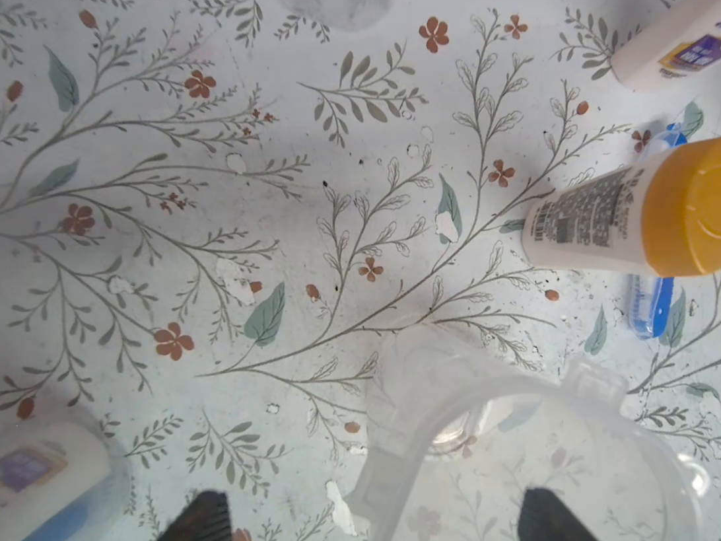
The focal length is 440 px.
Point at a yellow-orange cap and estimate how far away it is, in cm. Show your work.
Pixel: (705, 187)
Opposite edges: (695, 142), (709, 272)
Apparent size = √((709 - 695)² + (272 - 142)²) = 131 px
Actual size ≈ 3.8 cm
Depth = focal length · actual size / apparent size = 440 · 3.8 / 131 = 12.8 cm
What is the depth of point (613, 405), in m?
0.24
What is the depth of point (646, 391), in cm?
24.5
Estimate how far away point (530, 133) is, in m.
0.24
